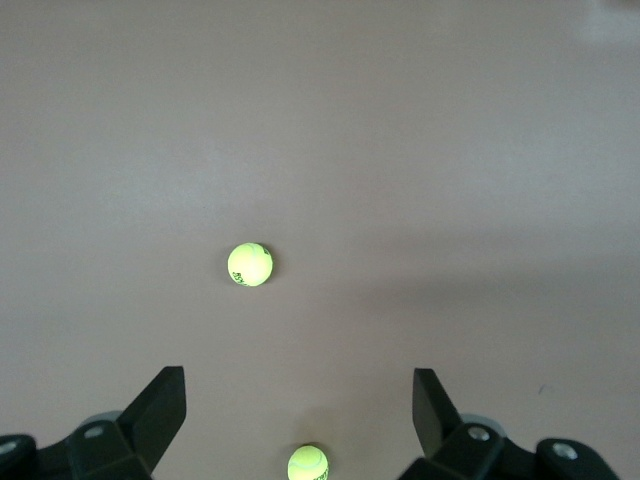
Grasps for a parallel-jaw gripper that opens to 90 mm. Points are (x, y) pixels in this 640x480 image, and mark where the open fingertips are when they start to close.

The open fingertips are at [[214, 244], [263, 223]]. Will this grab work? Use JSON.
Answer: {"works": false, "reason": "misses"}

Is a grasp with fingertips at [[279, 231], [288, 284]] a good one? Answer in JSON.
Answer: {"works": false, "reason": "misses"}

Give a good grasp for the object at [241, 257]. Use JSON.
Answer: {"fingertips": [[233, 242], [269, 284]]}

